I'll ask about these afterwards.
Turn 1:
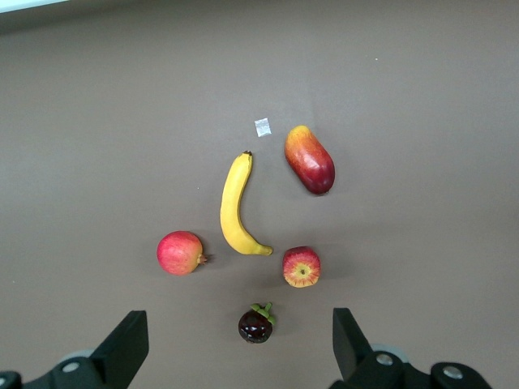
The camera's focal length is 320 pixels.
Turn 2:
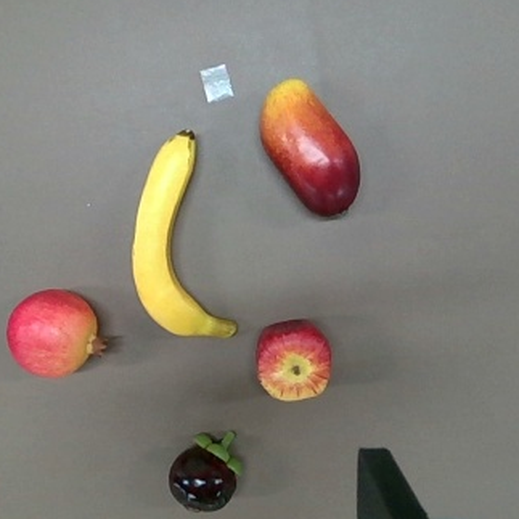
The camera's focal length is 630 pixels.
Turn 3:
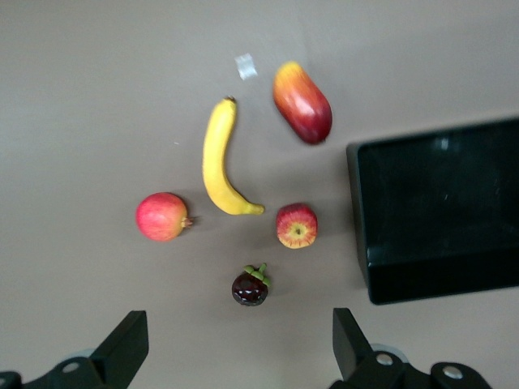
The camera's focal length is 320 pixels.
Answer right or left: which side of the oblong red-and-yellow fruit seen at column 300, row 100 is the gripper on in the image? Left.
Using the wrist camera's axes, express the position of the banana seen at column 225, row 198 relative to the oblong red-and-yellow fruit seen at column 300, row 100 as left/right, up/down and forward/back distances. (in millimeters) Left by 110 mm; down by 134 mm; forward by 65 mm.
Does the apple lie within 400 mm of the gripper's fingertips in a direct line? Yes.
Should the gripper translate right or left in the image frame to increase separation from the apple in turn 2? Left.
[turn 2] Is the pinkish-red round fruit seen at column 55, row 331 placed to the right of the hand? No.
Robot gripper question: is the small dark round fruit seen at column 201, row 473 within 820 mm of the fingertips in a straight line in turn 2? Yes.
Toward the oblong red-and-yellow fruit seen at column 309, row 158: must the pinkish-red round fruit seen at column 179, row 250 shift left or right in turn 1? Right.
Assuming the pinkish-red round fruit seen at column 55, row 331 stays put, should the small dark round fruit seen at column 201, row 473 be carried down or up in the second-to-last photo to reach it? Up.
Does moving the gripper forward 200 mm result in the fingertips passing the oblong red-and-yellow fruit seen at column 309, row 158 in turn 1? No.
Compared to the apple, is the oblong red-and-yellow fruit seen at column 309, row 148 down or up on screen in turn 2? Up.
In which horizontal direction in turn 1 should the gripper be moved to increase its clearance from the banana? Right.
